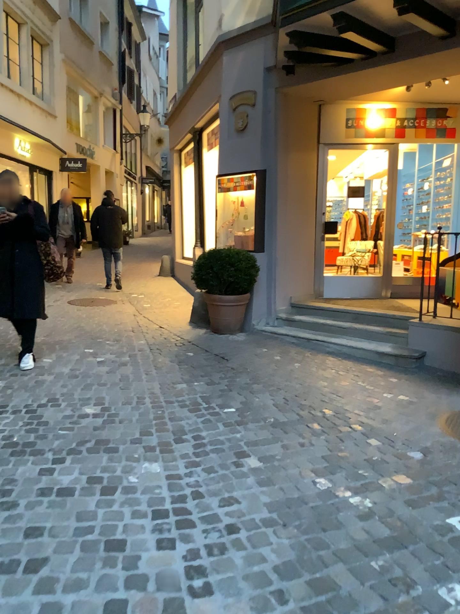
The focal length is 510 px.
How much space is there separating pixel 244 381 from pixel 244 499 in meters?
1.84

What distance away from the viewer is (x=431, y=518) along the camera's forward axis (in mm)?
2314

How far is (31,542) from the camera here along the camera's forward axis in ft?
6.66

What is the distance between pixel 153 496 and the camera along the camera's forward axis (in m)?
2.40

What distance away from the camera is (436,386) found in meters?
4.31

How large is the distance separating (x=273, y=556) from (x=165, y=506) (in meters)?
0.57

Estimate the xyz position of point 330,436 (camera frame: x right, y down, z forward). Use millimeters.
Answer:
(635, 851, 3172)

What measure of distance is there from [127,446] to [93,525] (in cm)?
78

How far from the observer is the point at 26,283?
446cm

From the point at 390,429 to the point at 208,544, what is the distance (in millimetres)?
1705

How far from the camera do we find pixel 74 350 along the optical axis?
4.95 meters

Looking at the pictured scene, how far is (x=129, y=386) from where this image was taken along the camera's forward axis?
13.1ft

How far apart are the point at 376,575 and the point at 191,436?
4.72ft

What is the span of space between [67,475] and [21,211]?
2.70 metres

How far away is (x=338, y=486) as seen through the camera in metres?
2.56

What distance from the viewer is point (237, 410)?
3572mm

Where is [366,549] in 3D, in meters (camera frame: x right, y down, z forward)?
(0.56, 1.01, 2.07)

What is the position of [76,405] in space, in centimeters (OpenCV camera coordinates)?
(-106, 73, 354)
